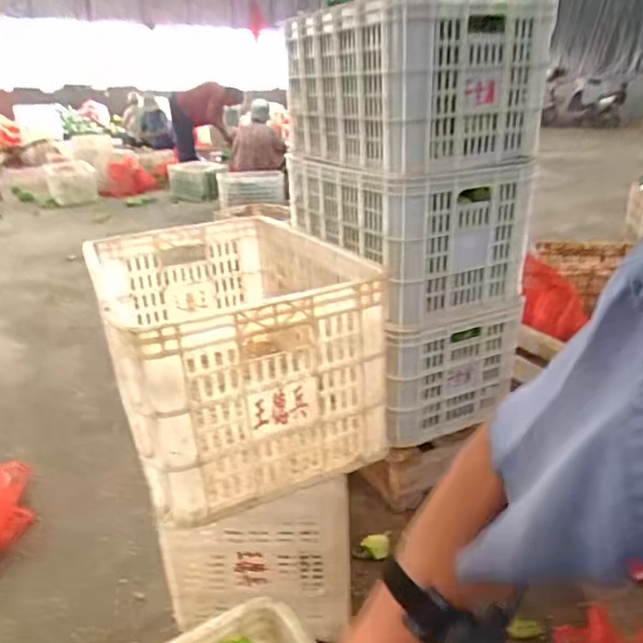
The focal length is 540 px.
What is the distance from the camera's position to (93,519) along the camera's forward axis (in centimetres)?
117.7

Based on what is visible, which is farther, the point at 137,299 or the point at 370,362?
the point at 137,299

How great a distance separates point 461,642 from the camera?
42.3cm

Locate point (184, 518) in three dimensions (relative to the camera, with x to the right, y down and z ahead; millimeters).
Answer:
(-171, 246, 671)

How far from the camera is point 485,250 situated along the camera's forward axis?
107.9 centimetres

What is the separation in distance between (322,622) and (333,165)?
85.8 centimetres

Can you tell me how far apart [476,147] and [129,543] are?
1.032 meters

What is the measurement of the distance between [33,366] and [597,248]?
2150 millimetres

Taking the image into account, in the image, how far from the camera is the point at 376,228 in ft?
3.390

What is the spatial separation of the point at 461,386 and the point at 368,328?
53.7cm

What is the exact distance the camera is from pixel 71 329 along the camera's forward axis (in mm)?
1953

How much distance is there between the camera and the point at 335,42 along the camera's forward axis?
1106 millimetres

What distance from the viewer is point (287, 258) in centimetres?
101.4

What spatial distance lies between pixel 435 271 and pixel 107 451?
0.955 metres

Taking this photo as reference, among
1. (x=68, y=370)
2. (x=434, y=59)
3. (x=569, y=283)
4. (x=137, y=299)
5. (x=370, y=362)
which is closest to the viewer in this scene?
(x=370, y=362)

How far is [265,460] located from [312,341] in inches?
6.49

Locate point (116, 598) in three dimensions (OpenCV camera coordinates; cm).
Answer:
(-37.1, 50.2, 97.3)

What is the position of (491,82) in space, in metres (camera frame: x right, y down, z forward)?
(0.311, -0.437, 0.984)

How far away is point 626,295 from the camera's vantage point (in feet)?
0.829

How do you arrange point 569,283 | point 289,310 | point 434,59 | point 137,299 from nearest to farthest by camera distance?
1. point 289,310
2. point 434,59
3. point 137,299
4. point 569,283

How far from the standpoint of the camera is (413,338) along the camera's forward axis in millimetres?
1044

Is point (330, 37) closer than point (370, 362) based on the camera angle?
No

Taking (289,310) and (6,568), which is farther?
(6,568)
